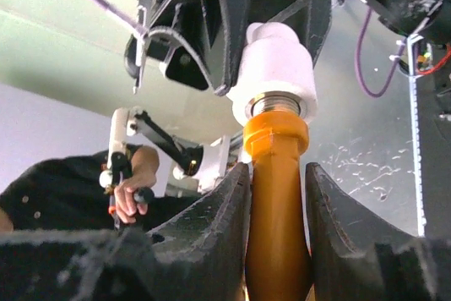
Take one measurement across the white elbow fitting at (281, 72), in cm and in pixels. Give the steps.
True size ≈ 3.3 cm
Endpoints: (239, 74), (313, 72)
Apparent size = √((313 - 239)² + (74 - 72)²) = 74 px
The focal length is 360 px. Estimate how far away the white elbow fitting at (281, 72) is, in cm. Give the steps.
Depth = focal length · true size / apparent size = 360 · 3.3 / 74 = 16.1 cm
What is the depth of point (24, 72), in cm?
177.5
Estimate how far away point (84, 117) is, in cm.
201.5
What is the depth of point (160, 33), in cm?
22.7
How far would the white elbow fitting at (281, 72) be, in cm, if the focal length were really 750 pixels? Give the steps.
Depth = focal length · true size / apparent size = 750 · 3.3 / 74 = 33.4 cm
